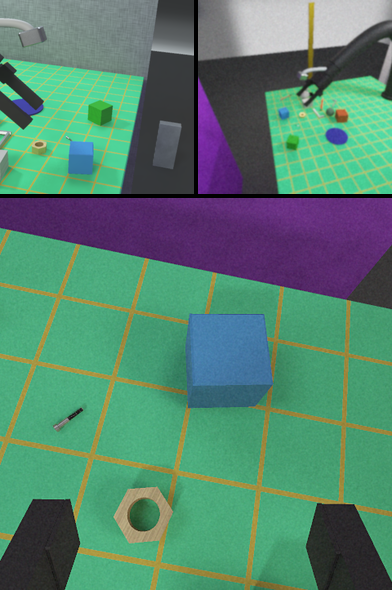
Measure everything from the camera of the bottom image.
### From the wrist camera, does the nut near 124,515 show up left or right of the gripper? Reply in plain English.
With the gripper as reference, the nut near 124,515 sits to the left.

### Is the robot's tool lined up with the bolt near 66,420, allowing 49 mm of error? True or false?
False

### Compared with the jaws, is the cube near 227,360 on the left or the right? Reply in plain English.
To line up with the cube near 227,360, the gripper must shift right.

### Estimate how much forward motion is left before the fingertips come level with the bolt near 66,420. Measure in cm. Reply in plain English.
The bolt near 66,420 lies ahead of the gripper tips, along the gripper axis, by 8.9 cm.

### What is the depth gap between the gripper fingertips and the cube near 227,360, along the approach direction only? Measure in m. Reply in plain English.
The cube near 227,360 lies ahead of the gripper tips, along the gripper axis, by 0.088 m.

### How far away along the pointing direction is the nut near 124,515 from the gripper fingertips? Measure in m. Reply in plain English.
Projected onto the approach axis, the distance from the fingertips to the nut near 124,515 comes to 0.047 m.

